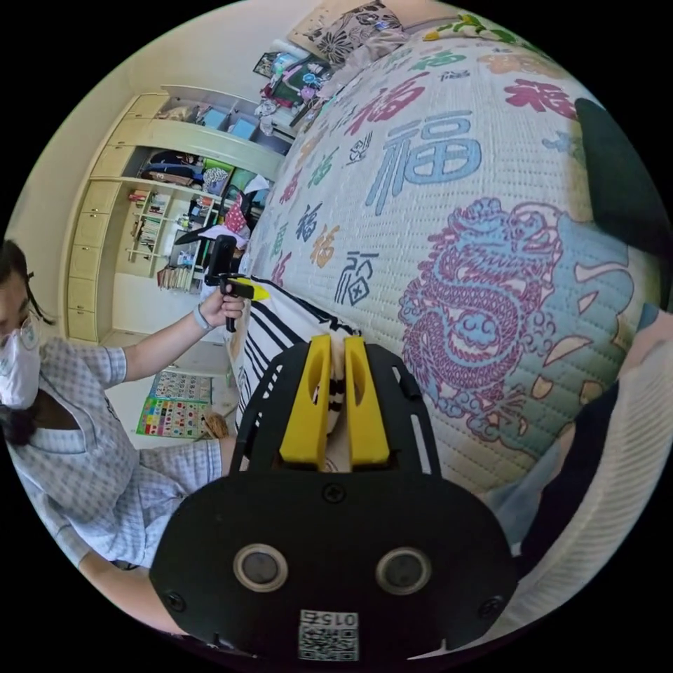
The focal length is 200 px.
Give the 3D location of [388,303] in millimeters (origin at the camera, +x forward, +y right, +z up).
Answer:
(160, 42, 33)

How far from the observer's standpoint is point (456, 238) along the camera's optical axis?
115 mm

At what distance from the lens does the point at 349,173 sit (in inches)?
9.08

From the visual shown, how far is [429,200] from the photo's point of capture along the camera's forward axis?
5.17 inches

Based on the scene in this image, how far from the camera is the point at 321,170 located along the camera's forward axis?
306 mm

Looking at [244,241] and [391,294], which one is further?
[244,241]

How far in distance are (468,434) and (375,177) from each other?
0.272 metres

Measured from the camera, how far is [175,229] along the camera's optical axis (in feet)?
5.672

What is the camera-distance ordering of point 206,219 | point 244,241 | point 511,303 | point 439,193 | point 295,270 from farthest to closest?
point 206,219 → point 244,241 → point 295,270 → point 439,193 → point 511,303

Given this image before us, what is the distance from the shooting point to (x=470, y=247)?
108 mm

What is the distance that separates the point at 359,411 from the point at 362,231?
0.190m

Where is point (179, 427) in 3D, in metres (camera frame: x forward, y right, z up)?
(1.221, -1.306, -0.688)

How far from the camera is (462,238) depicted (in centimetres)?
11.2

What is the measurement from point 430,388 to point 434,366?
1.5cm

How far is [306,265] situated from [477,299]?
0.809ft

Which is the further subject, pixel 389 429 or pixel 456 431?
pixel 456 431

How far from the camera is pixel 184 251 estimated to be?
1.839 meters

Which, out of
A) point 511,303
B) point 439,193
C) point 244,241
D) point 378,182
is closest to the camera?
point 511,303

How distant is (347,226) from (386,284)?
110 mm

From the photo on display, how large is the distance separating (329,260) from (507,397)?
0.754 ft

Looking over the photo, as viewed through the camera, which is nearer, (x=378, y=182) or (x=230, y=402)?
(x=378, y=182)

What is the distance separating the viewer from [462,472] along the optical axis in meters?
0.097

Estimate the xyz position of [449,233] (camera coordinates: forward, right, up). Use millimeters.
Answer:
(120, 82, 81)
